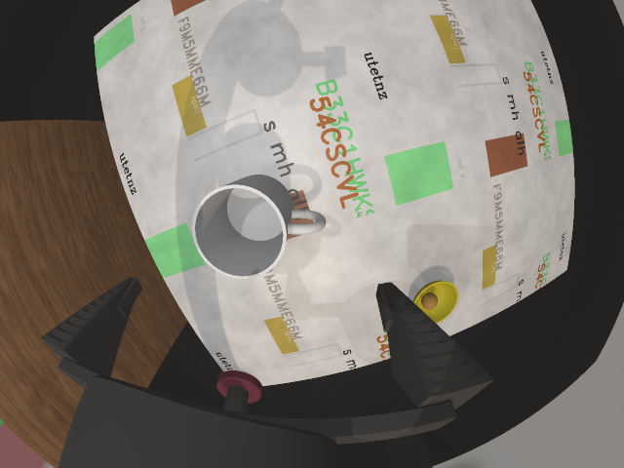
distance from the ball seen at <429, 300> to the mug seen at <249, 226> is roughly 27.2 cm
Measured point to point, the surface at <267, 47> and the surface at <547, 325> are 260.3 cm apart.
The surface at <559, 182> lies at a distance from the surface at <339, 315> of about 48.0 cm.
